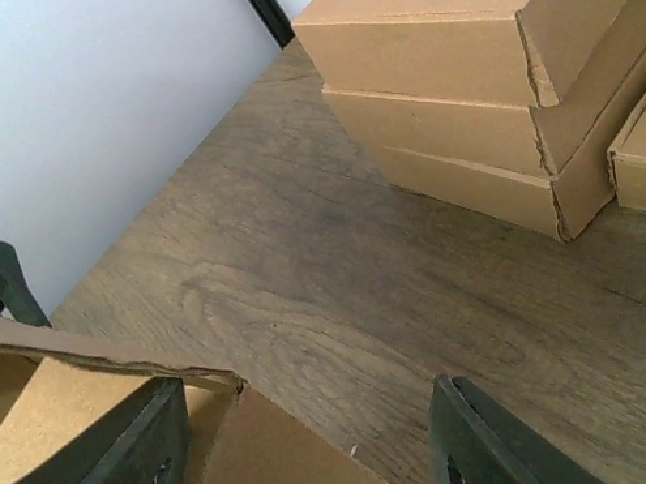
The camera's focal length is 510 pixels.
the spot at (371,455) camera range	35.2 centimeters
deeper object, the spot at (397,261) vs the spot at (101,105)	the spot at (101,105)
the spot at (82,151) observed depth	71.6 centimeters
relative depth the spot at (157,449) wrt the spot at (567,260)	-27.7 centimeters
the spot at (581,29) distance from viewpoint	27.9 centimeters
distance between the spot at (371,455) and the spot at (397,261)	15.8 centimeters
